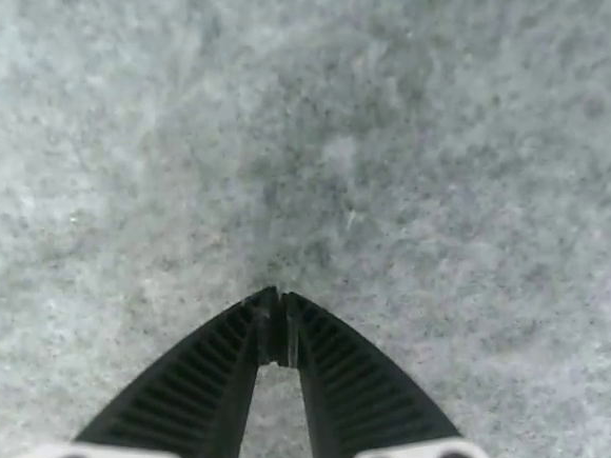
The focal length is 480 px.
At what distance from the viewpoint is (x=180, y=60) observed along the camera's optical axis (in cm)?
10.9

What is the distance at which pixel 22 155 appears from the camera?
117 mm

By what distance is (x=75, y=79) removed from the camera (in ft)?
0.363

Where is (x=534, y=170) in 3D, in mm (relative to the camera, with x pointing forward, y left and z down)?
(117, -56, -14)

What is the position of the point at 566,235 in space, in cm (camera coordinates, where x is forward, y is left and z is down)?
(12.3, -6.6, 0.2)

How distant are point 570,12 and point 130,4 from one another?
0.315 feet

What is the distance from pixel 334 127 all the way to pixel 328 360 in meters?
0.053

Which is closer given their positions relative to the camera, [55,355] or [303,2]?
[303,2]

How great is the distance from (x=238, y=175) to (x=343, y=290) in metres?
0.042

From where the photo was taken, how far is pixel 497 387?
0.142m

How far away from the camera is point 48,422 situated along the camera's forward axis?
150mm

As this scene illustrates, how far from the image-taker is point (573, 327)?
0.134 m

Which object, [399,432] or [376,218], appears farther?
[376,218]

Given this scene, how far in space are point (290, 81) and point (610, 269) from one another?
0.095 metres

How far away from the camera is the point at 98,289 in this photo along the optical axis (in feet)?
0.426

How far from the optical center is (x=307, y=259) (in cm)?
12.6

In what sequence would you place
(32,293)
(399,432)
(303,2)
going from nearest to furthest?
(399,432) → (303,2) → (32,293)

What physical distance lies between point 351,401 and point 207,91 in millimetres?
75

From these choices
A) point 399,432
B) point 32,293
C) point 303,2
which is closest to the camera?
point 399,432

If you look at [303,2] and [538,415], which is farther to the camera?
[538,415]

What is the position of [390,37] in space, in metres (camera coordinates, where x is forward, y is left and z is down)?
(0.106, -0.019, -0.043)

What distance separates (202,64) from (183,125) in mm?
15

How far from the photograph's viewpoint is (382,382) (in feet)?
0.311
